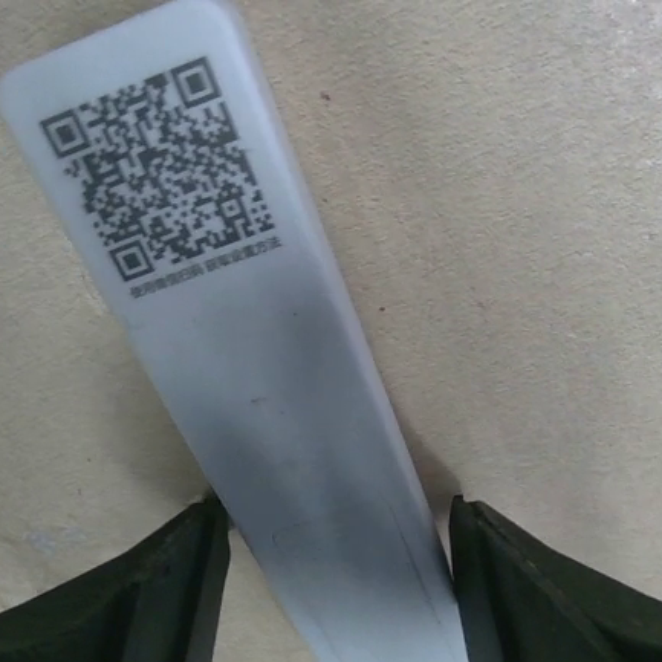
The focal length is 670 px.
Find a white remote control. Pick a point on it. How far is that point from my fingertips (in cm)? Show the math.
Where the fingertips would meet: pixel (340, 494), depth ≈ 14.8 cm
White remote control: pixel (139, 115), depth ≈ 9.0 cm
Ahead = object depth - fingertip depth = 9.0 - 14.8 = -5.8 cm
Right of the fingertips ≈ -2.6 cm
Down from the fingertips ≈ -6.2 cm
Straight-line distance = √(ahead² + right² + down²) = √((-5.8)² + (-2.6)² + (-6.2)²) = 8.9 cm
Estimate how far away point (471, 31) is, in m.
0.106
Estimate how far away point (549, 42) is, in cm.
10.8
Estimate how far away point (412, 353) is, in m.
0.135
